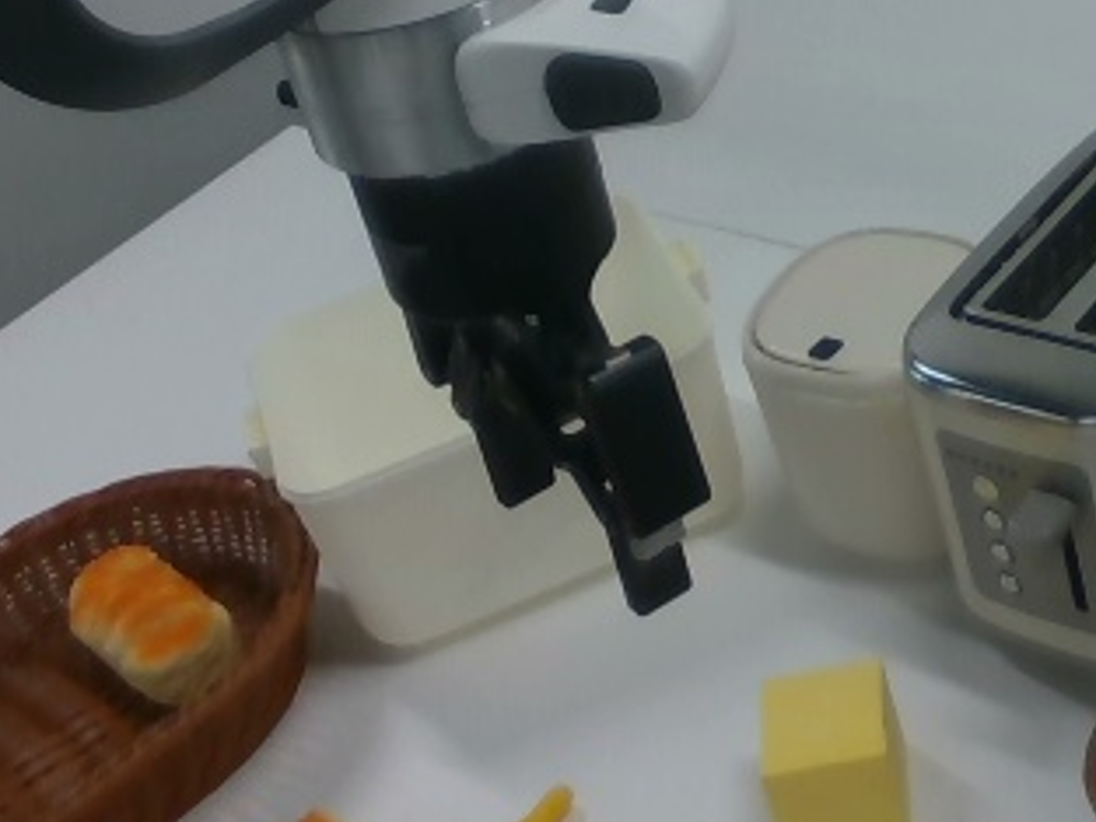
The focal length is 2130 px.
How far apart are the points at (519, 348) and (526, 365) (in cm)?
0.6
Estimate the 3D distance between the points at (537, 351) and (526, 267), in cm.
3.1
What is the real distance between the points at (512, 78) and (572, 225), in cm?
6.2
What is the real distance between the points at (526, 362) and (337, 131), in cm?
9.9
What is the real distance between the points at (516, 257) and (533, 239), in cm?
0.7
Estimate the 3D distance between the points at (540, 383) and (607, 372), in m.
0.04
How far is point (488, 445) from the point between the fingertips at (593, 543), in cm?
5.3
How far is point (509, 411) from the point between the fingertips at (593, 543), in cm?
5.7
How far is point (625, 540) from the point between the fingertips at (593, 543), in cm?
5.9
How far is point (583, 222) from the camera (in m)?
0.65
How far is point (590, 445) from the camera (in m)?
0.67
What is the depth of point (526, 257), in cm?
63.9
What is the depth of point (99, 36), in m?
0.52
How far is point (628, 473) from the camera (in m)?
0.64
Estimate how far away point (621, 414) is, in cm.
63.6
